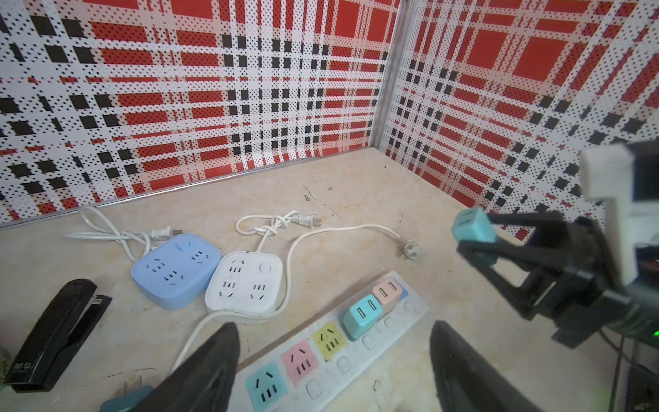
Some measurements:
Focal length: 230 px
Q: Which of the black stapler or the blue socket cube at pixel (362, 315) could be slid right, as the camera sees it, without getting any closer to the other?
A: the blue socket cube
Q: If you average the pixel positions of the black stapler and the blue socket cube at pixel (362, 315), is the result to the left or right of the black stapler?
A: right
